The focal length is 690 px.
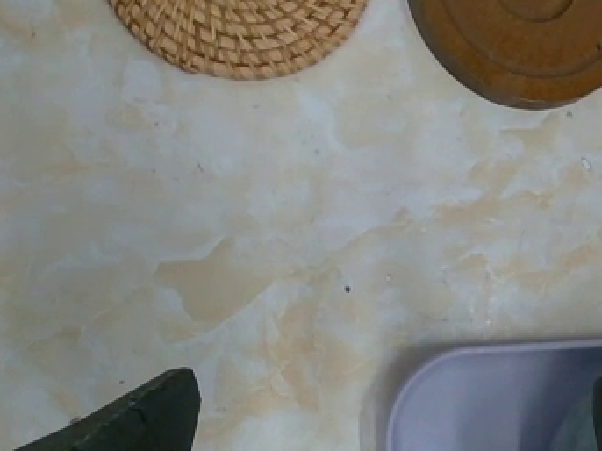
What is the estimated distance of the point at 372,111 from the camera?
27.9 centimetres

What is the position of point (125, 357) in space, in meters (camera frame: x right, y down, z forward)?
(-0.064, 0.049, 0.258)

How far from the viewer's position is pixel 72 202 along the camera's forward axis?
26.2 centimetres

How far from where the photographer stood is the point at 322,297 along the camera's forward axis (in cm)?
26.9

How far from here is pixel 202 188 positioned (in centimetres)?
26.8

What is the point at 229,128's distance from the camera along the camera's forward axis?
0.271 metres

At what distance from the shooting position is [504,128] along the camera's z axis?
286mm

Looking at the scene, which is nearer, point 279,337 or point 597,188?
point 279,337

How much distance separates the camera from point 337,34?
0.276 meters

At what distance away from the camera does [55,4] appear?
26.8cm

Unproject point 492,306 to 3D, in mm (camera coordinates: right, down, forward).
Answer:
(79, 33, 277)

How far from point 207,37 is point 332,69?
0.048 meters

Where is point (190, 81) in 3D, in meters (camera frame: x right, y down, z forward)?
(-0.040, -0.053, 0.271)

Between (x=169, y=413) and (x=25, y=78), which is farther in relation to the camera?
(x=25, y=78)

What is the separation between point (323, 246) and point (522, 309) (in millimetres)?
88

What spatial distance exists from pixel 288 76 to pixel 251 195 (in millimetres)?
49

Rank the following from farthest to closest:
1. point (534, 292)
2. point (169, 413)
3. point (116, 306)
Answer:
point (534, 292) → point (116, 306) → point (169, 413)

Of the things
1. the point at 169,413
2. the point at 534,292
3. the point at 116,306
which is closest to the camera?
the point at 169,413

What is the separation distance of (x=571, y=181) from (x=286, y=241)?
0.125 metres

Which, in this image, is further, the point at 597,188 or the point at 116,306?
the point at 597,188

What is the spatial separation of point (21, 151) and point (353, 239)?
124 millimetres

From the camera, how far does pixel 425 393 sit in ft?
0.874

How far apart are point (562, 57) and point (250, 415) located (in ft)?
0.635
